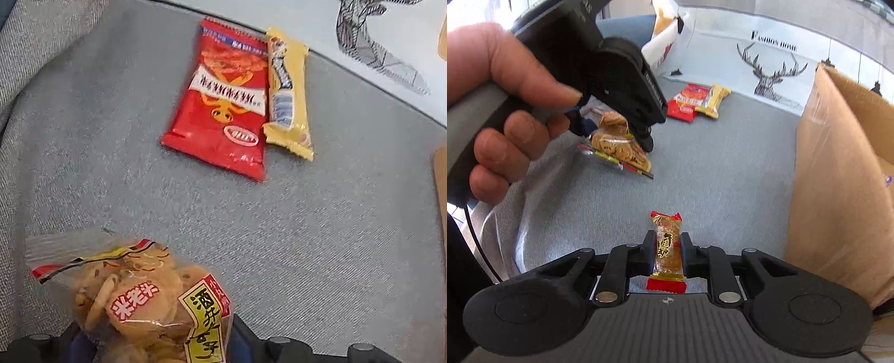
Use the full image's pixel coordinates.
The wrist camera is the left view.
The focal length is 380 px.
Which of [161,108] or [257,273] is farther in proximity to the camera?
[161,108]

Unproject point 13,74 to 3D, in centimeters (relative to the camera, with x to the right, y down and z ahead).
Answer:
(-10.7, -6.0, 17.4)

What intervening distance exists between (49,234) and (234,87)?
165 mm

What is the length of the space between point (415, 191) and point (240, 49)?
0.184 m

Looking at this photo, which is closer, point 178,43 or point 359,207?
point 359,207

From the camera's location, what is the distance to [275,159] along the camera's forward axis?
25.8 cm

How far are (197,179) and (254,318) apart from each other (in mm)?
88

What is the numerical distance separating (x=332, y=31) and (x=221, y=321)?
352 mm

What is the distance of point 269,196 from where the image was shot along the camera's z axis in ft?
0.788

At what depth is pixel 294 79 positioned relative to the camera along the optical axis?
0.273 m

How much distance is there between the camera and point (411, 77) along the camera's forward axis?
0.393 m

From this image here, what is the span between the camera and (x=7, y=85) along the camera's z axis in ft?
0.566

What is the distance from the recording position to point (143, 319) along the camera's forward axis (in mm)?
115

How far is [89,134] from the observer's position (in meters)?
0.223

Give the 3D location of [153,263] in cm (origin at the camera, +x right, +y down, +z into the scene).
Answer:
(-2.6, 3.0, 13.6)

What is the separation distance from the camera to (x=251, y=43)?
1.022 ft

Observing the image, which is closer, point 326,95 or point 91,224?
point 91,224
